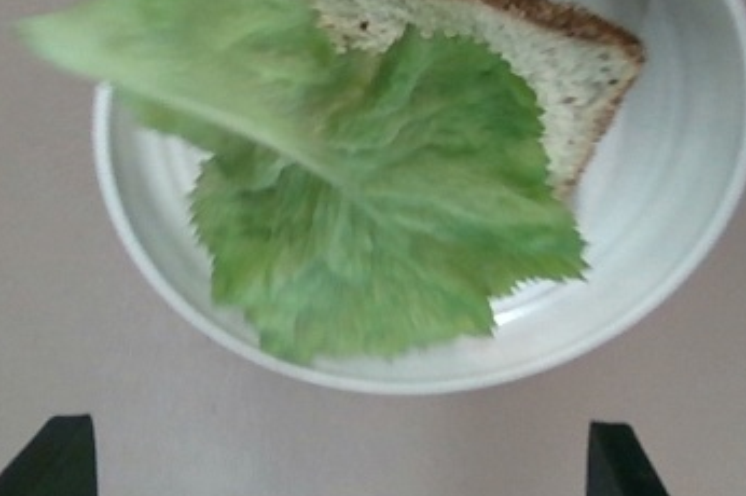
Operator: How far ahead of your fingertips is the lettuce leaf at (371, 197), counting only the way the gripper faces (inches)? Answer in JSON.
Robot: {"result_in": 2.5}
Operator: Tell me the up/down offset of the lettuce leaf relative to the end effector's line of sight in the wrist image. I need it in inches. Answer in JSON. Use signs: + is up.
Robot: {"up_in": 1.4}
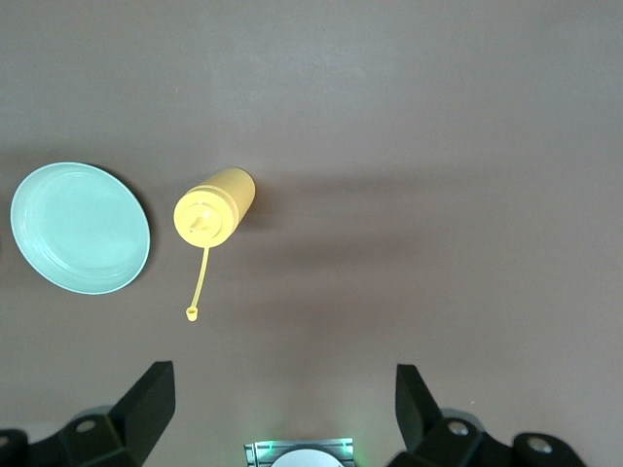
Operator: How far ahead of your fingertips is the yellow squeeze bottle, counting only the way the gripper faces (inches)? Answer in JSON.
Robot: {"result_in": 8.8}
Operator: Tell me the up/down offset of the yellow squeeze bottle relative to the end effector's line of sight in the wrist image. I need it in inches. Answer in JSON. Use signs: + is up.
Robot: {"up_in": 2.2}
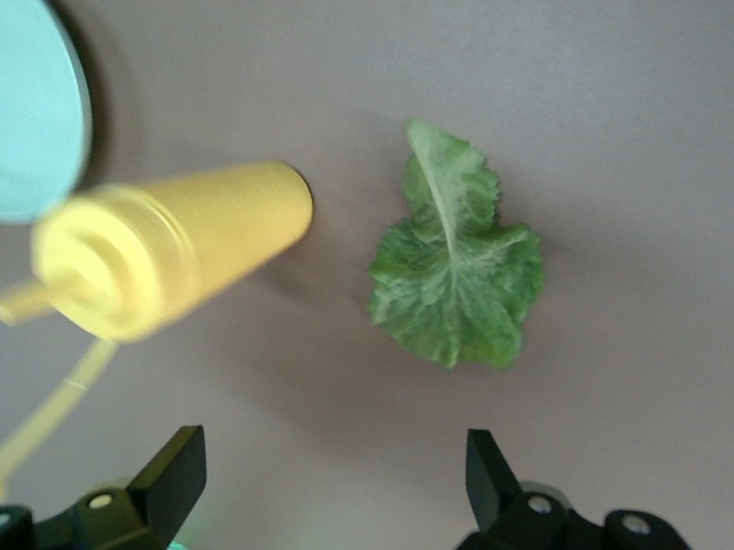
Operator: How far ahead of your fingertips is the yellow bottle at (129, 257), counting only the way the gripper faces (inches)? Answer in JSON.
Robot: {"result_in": 0.7}
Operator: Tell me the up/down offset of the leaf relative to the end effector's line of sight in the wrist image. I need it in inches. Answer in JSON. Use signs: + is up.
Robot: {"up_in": 1.7}
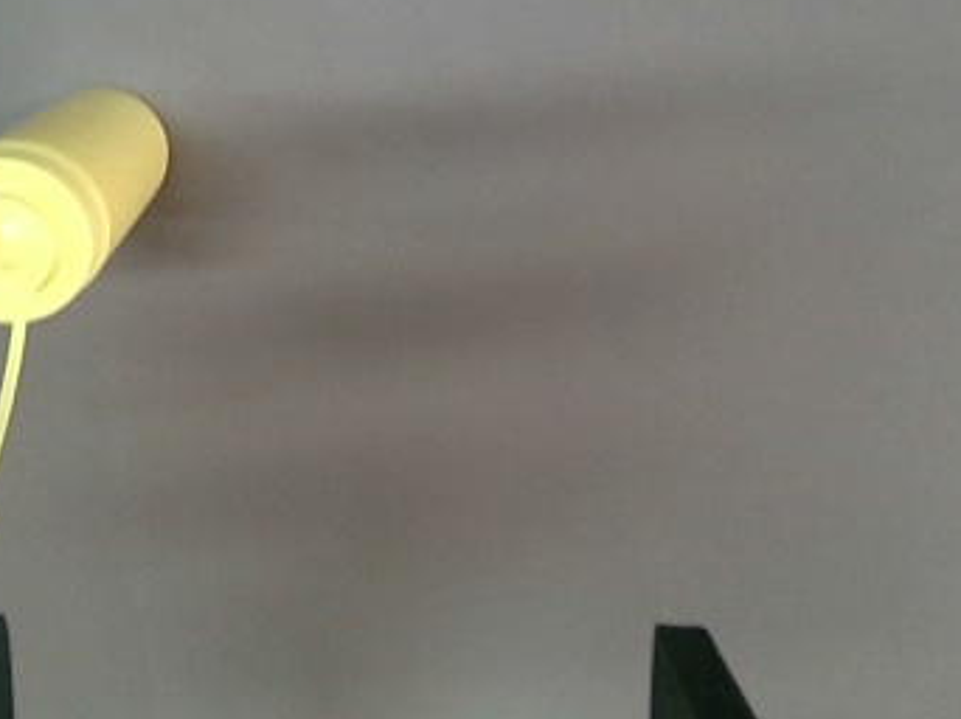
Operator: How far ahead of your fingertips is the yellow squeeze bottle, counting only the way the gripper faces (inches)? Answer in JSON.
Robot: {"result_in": 8.8}
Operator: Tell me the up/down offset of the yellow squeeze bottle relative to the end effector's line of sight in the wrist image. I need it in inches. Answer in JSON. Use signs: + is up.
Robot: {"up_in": 2.0}
